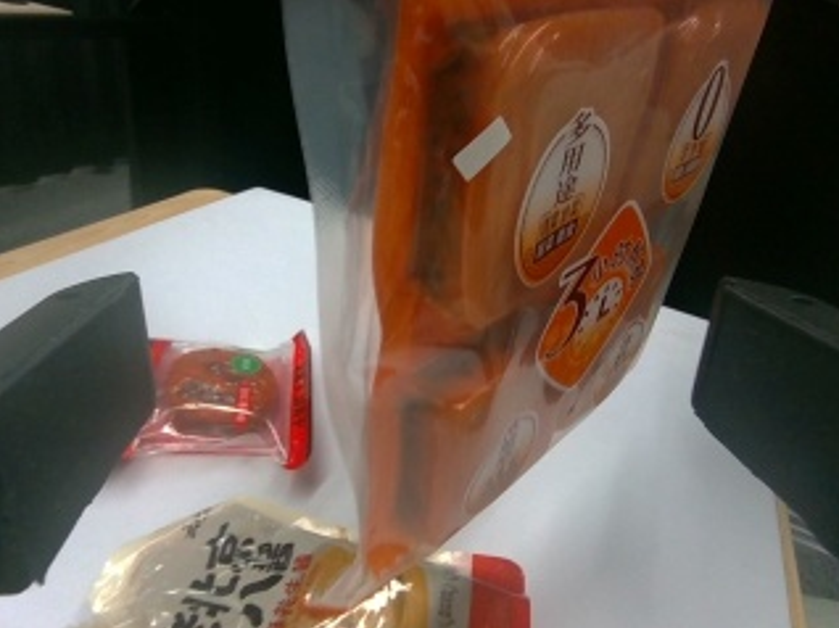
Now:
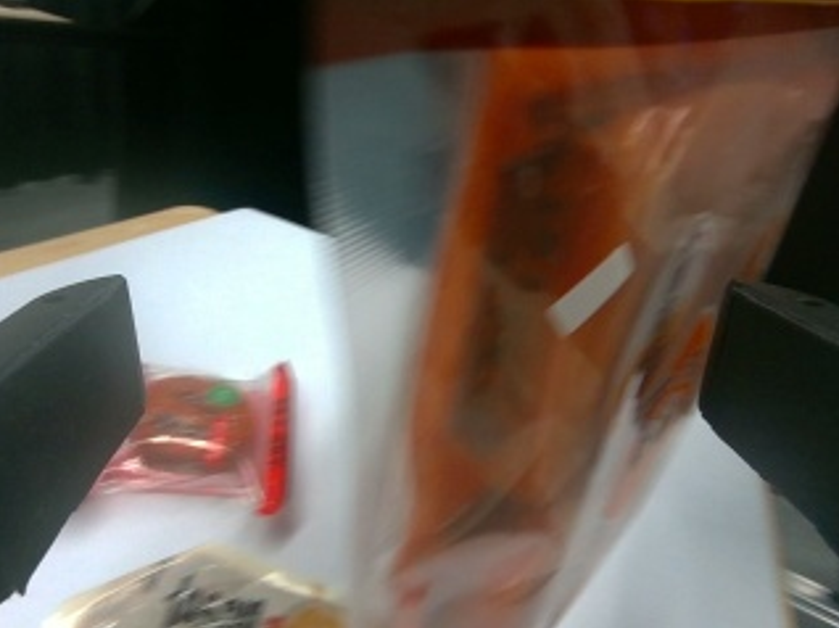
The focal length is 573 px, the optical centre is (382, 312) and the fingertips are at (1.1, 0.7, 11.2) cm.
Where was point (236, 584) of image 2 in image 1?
[268, 529]
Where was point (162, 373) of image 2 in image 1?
[188, 347]
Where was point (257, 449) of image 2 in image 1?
[280, 412]
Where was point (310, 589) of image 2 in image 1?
[333, 532]
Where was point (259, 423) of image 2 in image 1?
[282, 388]
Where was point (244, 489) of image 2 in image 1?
[270, 448]
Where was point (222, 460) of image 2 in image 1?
[248, 422]
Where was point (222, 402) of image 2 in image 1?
[246, 370]
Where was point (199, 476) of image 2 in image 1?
[228, 437]
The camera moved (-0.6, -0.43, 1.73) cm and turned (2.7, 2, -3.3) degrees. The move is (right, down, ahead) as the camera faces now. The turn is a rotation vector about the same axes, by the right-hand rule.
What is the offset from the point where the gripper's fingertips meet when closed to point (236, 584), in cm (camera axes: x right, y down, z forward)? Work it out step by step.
Same point in image 1: (268, 529)
Lens distortion: small
With the camera's turn undone = (268, 529) rotated by (-2.7, -2, 3.3) degrees = (231, 555)
Disparity in y = 555 - 584 = -29 px
Pixels from centre = 555 - 312 = 243 px
Depth = (focal length · move down - pixels from centre · move ahead) / disparity = (573 · (-0.43) - 243 · 1.73) / (-29) = (-246.39 - 420.39) / (-29) = -666.78 / (-29) = 23.0 cm
Right of the camera = (x - centre x) · depth / focal length = (236 - 382) · 23.0 / 573 = -5.9 cm
Down from the camera = (y - centre y) · depth / focal length = (584 - 312) · 23.0 / 573 = 10.9 cm
From the fingertips = (right, down, depth) - fingertips = (-5.9, 10.9, 23.0) - (1.1, 0.7, 11.2) = (-7.0, 10.2, 11.8) cm
Would closing now pinch that exact spot? no
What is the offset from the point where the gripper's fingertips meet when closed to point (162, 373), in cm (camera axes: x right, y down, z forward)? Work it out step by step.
Same point in image 1: (188, 347)
Lens distortion: small
With the camera's turn undone = (188, 347) rotated by (-2.7, -2, 3.3) degrees = (162, 363)
Disparity in y = 363 - 373 = -10 px
Pixels from centre = 363 - 312 = 51 px
Depth = (focal length · move down - pixels from centre · move ahead) / disparity = (573 · (-0.43) - 51 · 1.73) / (-10) = (-246.39 - 88.23) / (-10) = -334.62 / (-10) = 33.5 cm
Right of the camera = (x - centre x) · depth / focal length = (162 - 382) · 33.5 / 573 = -12.9 cm
Down from the camera = (y - centre y) · depth / focal length = (373 - 312) · 33.5 / 573 = 3.6 cm
From the fingertips = (right, down, depth) - fingertips = (-12.9, 3.6, 33.5) - (1.1, 0.7, 11.2) = (-14.0, 2.9, 22.3) cm
Would closing now pinch that exact spot? no
